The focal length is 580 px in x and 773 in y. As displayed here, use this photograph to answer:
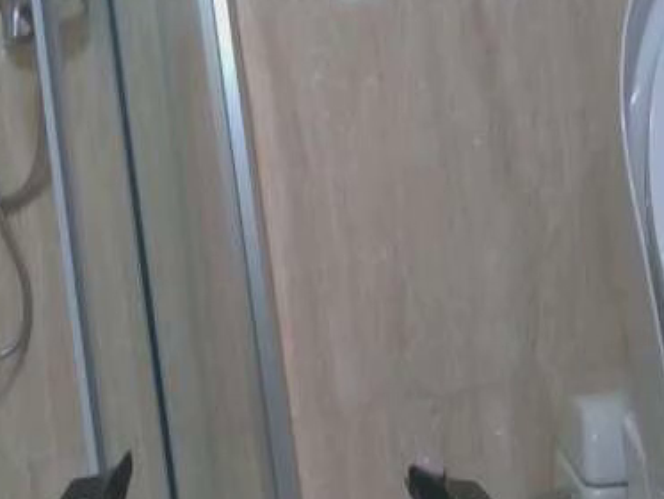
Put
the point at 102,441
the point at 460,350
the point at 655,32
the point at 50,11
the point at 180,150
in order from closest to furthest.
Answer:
1. the point at 102,441
2. the point at 50,11
3. the point at 655,32
4. the point at 180,150
5. the point at 460,350

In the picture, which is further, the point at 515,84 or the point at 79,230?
the point at 515,84

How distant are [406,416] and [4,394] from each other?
673 millimetres

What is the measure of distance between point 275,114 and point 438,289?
0.320 metres

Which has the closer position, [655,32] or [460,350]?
[655,32]

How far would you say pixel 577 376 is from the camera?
0.847 m

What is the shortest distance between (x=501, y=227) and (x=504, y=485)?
27.1 centimetres

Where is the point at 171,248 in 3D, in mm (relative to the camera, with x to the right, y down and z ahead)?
(-169, -1, 596)

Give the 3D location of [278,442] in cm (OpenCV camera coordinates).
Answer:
(-8.1, 21.6, 85.2)

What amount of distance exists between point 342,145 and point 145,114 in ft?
1.294

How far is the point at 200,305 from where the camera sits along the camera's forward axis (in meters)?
0.698

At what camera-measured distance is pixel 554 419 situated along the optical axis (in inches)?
33.25

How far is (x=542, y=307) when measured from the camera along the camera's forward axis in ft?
2.798

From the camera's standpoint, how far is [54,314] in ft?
2.981

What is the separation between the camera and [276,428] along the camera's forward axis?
0.854 metres

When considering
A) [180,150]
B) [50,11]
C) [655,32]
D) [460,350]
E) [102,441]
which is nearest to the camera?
[102,441]

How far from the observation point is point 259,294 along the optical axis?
864 mm

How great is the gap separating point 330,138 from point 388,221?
0.132 m

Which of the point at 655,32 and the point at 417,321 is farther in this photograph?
the point at 417,321

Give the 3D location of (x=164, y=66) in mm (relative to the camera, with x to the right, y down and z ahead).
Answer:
(-202, -165, 689)

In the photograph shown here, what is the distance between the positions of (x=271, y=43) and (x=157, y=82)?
0.325 metres

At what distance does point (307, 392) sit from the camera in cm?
86.5

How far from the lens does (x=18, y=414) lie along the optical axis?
92.1 cm
